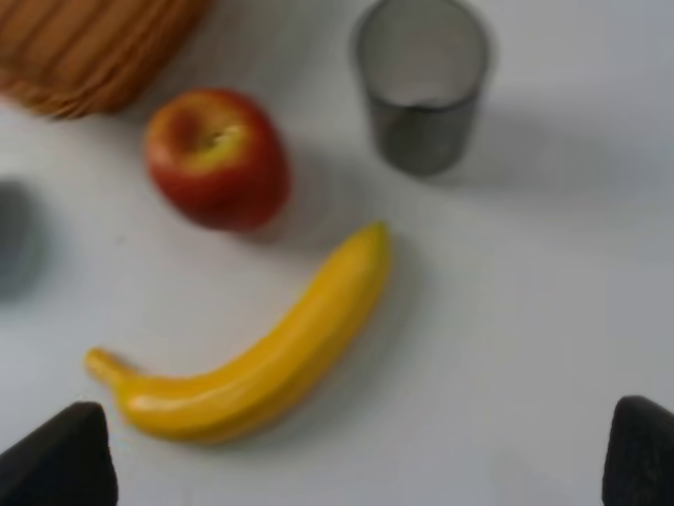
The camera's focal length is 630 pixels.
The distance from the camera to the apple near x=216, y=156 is 33.3 cm.
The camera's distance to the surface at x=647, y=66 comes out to 40.8 cm.
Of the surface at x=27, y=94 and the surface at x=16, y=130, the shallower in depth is the surface at x=27, y=94.
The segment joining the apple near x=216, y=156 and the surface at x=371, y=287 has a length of 10.8 cm.
